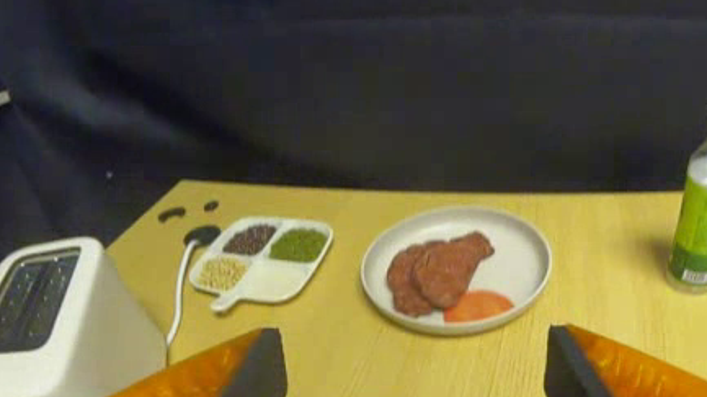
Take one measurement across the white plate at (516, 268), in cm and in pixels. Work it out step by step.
Physical size: about 19.7 cm
Opposite edges: (361, 270), (549, 270)
Size in pixels = 549 - 361 = 188 px
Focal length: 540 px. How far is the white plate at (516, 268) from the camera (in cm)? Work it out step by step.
Distance from the camera = focal length * physical size / size in pixels = 540 * 19.7 / 188 = 56.6 cm
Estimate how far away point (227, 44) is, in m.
0.723
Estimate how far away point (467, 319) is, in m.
0.470
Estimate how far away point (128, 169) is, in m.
0.876
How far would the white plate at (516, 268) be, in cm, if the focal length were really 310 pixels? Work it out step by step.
Distance from the camera = focal length * physical size / size in pixels = 310 * 19.7 / 188 = 32.5 cm
